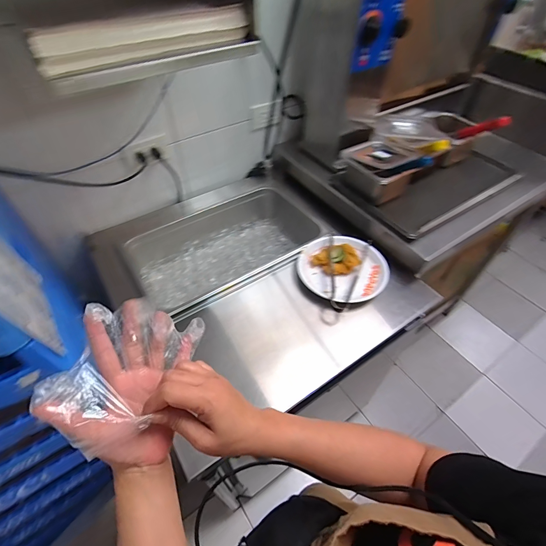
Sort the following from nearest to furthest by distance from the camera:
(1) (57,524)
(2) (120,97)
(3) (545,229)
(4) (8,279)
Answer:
(4) (8,279) → (2) (120,97) → (1) (57,524) → (3) (545,229)

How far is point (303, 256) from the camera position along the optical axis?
32.82 inches

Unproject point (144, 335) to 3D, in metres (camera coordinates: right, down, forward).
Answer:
(-0.137, 0.066, 0.339)

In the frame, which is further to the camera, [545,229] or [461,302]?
[545,229]

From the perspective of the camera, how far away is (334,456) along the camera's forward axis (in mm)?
338

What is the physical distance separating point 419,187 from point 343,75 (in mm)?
477

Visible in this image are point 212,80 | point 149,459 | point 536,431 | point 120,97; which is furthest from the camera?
point 536,431

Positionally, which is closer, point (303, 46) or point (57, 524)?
point (303, 46)

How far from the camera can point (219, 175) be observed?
1.051m

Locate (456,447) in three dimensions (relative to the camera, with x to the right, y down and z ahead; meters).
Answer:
(0.744, 0.708, 1.285)

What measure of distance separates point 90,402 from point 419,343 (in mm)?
1583

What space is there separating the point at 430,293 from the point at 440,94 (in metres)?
0.768

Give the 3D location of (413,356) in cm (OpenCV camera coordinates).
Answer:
(69.9, 41.3, 158.0)

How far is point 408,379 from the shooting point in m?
1.402

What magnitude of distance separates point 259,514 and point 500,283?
164.1 cm

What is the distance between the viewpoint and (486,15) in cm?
90.7

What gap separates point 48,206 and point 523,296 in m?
2.138

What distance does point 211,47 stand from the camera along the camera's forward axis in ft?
1.745

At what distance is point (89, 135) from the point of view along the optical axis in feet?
2.486

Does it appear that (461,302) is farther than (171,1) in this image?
Yes

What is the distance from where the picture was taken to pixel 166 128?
843 millimetres

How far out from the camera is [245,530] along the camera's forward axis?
1103 mm

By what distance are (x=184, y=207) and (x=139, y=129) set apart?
0.301 meters
